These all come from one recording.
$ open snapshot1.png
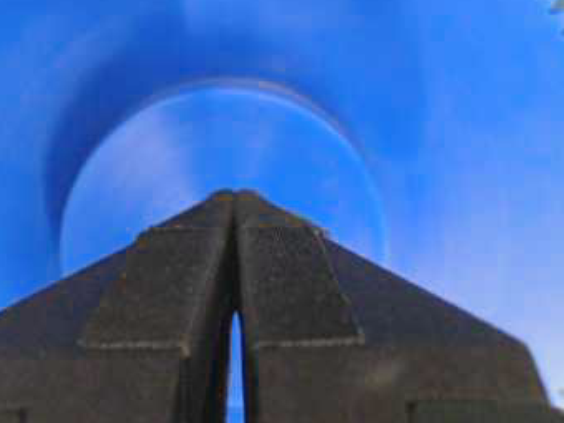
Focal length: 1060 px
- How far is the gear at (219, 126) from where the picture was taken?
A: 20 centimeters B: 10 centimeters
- A
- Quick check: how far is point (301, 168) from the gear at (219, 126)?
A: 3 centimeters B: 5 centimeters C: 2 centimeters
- C
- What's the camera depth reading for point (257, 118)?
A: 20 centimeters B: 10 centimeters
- A
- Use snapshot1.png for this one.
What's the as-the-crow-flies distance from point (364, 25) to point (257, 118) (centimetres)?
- 3 centimeters.
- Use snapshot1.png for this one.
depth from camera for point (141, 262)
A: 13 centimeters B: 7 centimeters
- A
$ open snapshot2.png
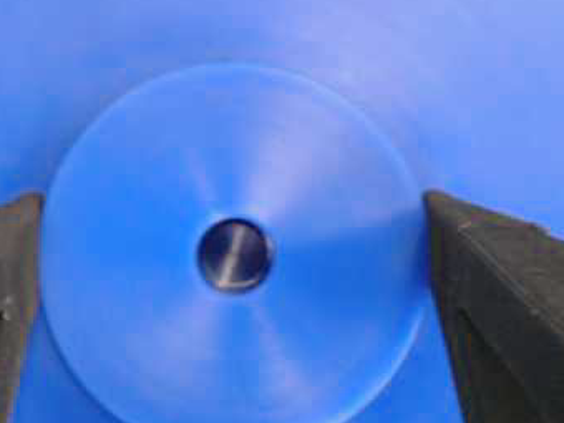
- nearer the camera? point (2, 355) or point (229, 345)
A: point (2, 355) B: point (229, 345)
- A
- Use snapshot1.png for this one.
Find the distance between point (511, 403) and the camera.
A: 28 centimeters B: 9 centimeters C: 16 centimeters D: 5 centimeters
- B
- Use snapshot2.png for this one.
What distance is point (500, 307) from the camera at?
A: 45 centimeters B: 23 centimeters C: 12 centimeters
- C
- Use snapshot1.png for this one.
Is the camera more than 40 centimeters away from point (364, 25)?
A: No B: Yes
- A
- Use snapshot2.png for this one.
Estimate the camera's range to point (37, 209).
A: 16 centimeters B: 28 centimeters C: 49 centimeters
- A
